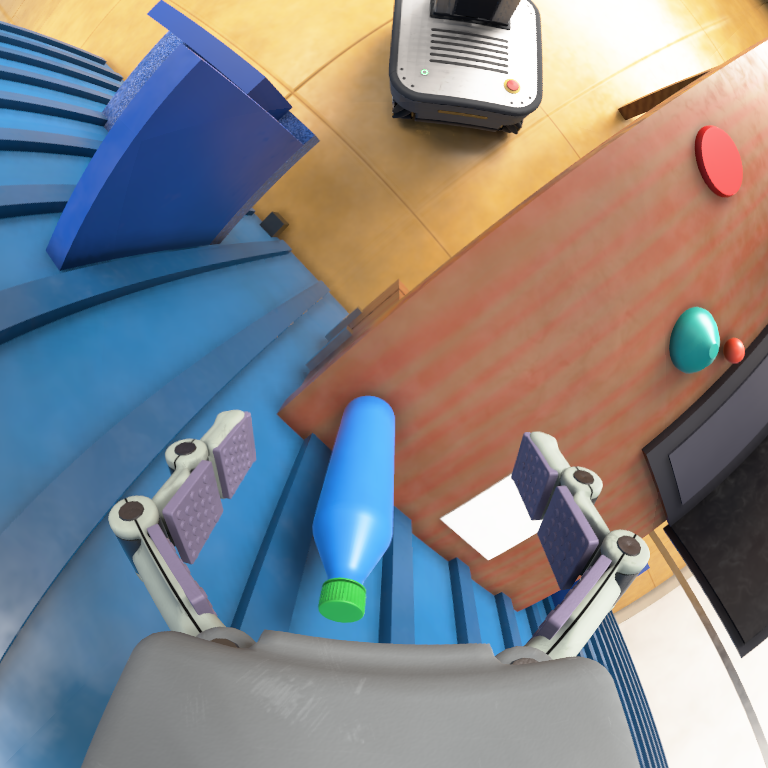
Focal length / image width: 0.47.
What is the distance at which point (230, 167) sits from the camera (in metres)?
0.45

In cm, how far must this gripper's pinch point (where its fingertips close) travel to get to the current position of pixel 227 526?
25.7

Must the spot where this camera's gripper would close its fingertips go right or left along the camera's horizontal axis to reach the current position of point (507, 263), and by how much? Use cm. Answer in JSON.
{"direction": "right", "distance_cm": 15.1}

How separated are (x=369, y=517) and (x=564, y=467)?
0.20 metres

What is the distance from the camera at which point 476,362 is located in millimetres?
460

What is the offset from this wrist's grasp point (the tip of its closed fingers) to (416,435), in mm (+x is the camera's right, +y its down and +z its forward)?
(46, 49, 369)

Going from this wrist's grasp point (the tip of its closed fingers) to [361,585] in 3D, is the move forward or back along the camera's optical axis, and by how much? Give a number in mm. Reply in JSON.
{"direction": "forward", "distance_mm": 99}

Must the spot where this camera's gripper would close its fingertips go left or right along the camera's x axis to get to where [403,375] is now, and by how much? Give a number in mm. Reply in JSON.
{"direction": "right", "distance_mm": 25}

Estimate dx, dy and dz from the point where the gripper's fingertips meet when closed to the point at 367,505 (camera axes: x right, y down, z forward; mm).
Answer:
(-15, 77, 151)

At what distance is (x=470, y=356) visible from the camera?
45.7 cm

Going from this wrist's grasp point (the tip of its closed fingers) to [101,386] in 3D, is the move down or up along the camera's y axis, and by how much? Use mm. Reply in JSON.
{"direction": "up", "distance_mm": 22}

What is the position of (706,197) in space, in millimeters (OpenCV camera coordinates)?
(492, -285, 336)

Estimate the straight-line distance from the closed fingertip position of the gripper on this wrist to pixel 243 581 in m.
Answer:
0.25

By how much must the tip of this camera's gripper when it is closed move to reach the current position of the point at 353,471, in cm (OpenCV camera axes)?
(-2.9, 5.7, 18.9)

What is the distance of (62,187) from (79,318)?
249 millimetres

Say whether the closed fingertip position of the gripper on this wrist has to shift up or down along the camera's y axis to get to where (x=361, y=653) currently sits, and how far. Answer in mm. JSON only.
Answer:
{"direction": "down", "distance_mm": 17}

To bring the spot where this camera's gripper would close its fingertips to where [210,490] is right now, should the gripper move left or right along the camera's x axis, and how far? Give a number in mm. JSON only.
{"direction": "left", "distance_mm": 55}

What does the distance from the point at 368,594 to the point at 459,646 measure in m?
0.42

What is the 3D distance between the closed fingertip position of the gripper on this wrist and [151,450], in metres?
0.25

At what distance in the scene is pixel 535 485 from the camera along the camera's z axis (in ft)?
0.38
